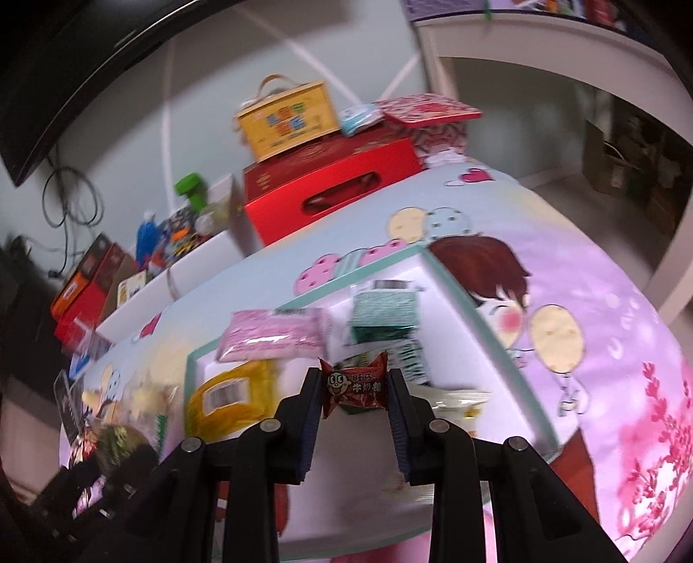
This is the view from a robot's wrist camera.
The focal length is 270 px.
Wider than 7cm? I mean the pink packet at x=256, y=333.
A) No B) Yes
A

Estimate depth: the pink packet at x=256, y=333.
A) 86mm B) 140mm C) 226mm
C

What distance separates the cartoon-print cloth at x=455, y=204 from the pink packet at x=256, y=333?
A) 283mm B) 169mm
A

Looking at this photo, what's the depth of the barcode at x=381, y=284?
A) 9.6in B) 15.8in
A

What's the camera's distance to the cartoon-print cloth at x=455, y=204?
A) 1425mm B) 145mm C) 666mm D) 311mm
D

